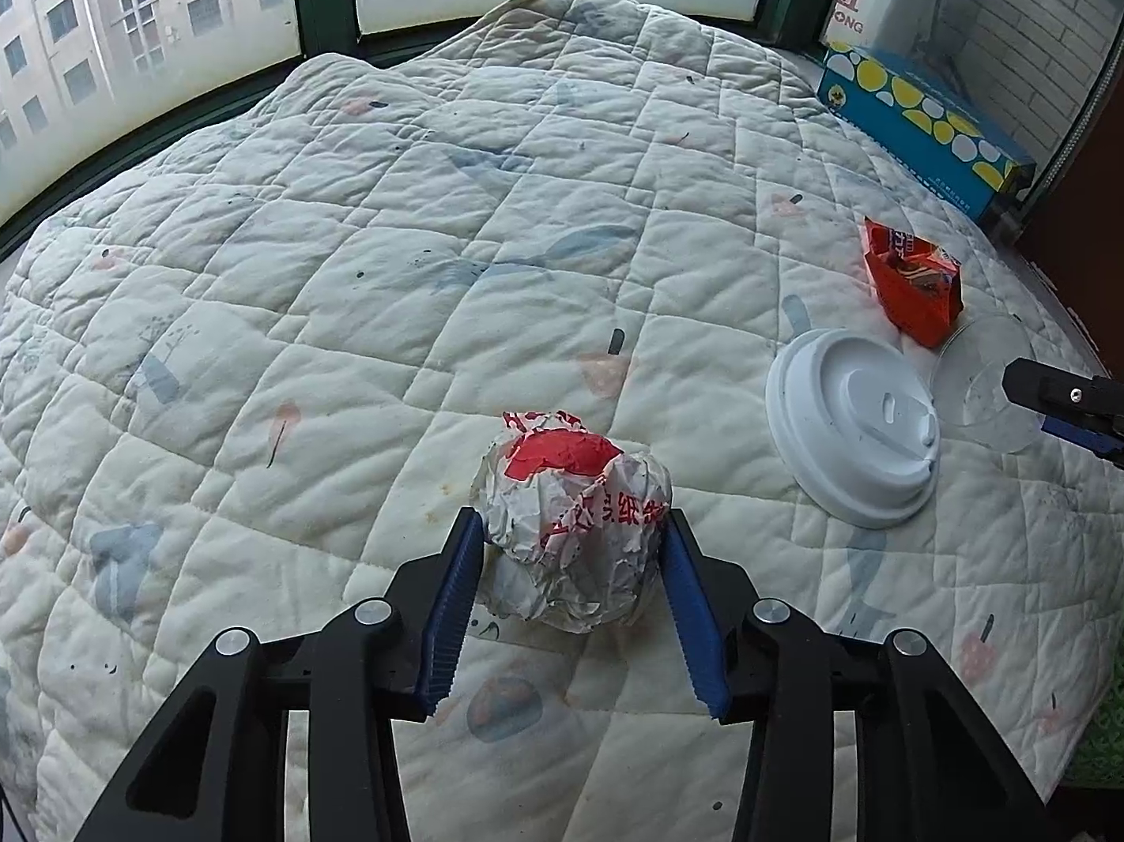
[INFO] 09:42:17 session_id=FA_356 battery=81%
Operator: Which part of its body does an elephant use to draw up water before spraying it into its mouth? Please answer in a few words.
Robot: Its trunk
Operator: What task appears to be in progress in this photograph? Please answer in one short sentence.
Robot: The gripper appears to be picking up a crumpled piece of paper packaging.
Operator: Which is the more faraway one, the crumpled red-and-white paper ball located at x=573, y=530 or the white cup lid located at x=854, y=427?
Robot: white cup lid
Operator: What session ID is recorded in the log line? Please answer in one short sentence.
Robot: The recorded session ID is FA_356.
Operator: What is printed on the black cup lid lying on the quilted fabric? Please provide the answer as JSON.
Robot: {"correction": "The cup lid is white, not black, and no printing is visible on it."}
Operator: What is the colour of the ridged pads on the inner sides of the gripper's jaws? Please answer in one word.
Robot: Blue
